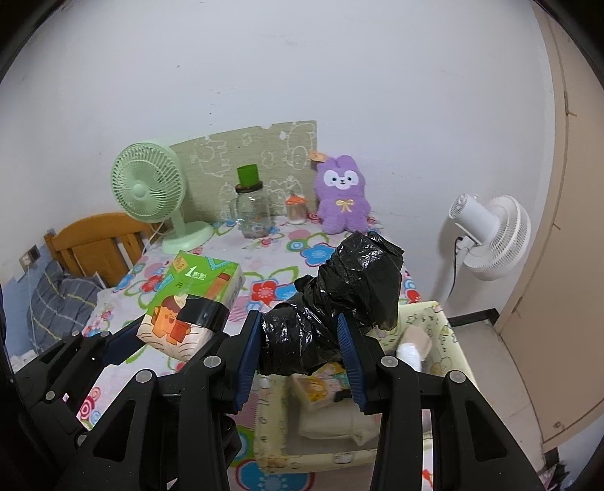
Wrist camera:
Can you estimate how wide the purple plush actually is? Measure in cm. Round it. Answer in JSON.
Answer:
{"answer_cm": 12}
What is the distance between the purple plush @ (x=344, y=208) and the pale yellow fabric basket @ (x=445, y=357), measured point to point? Measure in cm. Round it. Answer in JSON.
Answer:
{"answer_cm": 43}
